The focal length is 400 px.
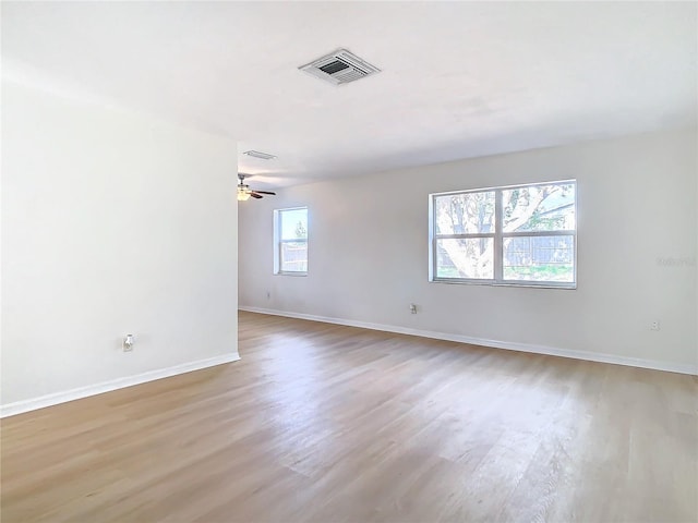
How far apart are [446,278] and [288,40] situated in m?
4.09

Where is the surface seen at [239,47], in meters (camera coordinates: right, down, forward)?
(-0.66, -1.29, 2.41)

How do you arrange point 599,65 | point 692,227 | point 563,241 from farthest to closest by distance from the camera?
point 563,241
point 692,227
point 599,65

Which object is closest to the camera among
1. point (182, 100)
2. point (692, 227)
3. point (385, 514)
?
point (385, 514)

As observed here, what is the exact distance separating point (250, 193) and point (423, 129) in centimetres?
295

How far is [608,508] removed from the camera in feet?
6.06

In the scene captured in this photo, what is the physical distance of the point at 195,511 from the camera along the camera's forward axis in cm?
180

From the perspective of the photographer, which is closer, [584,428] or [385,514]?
[385,514]

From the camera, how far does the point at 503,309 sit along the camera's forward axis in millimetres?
5102

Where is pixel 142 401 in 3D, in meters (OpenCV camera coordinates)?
(-1.65, 1.12, 3.18)

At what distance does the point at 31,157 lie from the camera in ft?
9.89

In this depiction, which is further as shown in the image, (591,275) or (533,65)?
(591,275)

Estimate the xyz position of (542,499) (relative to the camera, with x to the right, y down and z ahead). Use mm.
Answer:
(928, 1142, 1913)

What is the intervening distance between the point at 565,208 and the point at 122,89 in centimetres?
465

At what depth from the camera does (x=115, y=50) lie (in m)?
2.46

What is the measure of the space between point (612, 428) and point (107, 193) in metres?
4.30

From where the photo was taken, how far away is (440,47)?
2416 millimetres

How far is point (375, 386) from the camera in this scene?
358cm

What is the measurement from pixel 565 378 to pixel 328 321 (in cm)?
389

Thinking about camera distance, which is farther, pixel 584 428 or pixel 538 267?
pixel 538 267

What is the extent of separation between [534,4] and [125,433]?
11.4 ft

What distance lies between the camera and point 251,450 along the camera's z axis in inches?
93.4

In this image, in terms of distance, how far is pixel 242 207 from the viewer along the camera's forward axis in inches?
328
